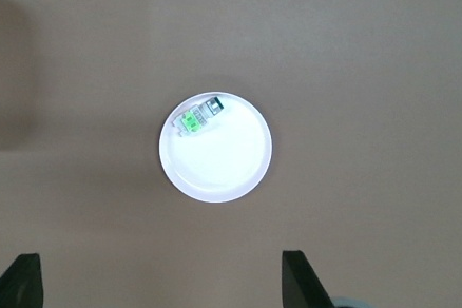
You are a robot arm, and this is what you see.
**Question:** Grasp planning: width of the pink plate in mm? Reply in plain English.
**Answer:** 185 mm

